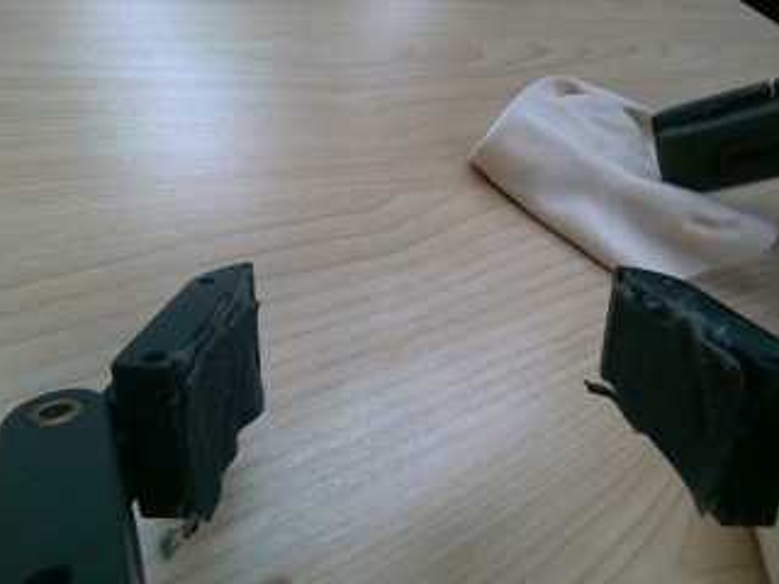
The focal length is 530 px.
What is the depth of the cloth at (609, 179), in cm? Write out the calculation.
True size ≈ 9.4 cm
Opposite edges: (516, 100), (713, 267)
Size in the image = √((713 − 516)² + (267 − 100)²) = 258 px
Distance = focal length × true size ÷ size in the image = 530 × 9.4 ÷ 258 = 19.3 cm
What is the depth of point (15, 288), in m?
0.121
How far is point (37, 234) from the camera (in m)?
0.132
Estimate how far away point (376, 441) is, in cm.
12.1
